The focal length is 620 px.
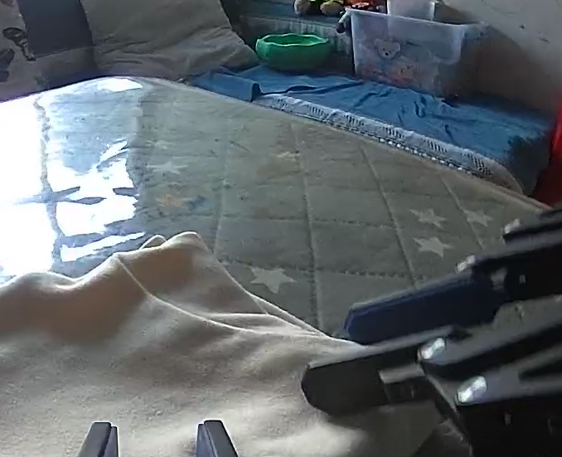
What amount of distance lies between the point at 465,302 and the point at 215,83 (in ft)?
6.178

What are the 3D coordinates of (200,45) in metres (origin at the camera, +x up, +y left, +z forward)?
(0.669, 0.274, 2.171)

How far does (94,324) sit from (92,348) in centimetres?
1.2

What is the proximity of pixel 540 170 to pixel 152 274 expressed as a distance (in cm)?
158.0

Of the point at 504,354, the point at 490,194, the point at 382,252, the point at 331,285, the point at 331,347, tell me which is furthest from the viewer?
the point at 490,194

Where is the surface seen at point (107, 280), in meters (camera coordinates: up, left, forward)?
(-0.020, 0.068, 0.235)

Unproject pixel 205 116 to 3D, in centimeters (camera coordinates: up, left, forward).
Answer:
(10.1, 6.6, 54.8)

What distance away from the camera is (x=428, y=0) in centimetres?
192.8

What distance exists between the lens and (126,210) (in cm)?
36.3

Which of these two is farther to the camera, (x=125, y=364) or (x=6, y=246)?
(x=6, y=246)

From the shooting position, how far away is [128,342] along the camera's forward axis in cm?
21.2

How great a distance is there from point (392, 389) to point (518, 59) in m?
2.090

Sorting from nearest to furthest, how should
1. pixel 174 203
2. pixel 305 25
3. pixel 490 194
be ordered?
pixel 174 203 < pixel 490 194 < pixel 305 25

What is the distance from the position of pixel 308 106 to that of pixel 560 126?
738 mm

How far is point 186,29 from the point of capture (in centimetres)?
219.0

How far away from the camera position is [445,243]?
35.0cm

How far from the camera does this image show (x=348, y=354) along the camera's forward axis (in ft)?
0.590

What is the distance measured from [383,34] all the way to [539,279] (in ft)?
6.372

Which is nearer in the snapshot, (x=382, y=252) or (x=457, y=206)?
(x=382, y=252)

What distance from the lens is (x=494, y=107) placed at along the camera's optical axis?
1.899 metres

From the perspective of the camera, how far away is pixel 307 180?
0.419 metres

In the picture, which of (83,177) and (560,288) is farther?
(83,177)

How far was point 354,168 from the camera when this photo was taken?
0.448 meters
